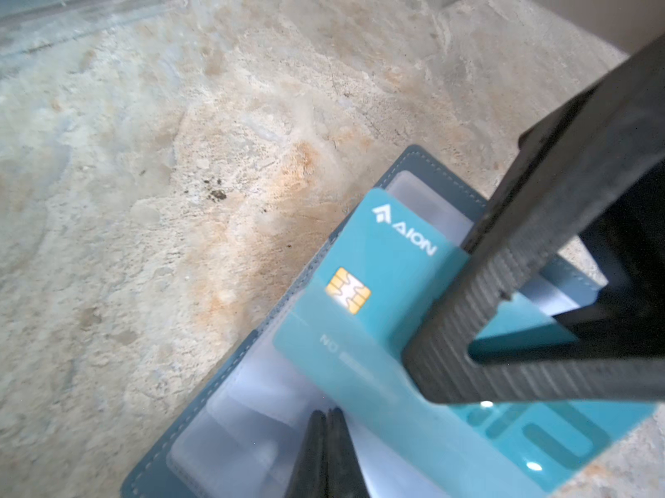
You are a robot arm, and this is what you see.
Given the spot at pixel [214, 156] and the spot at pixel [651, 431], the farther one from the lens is the spot at pixel [651, 431].
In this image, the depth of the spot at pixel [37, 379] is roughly 8 cm.
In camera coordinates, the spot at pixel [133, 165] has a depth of 11 cm.
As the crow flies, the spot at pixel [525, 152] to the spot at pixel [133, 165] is 14 cm.
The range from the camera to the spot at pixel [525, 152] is 8 cm.
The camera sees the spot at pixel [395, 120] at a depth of 16 cm.
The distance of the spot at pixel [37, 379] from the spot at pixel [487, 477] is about 13 cm.
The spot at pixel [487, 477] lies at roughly 7 cm from the camera.
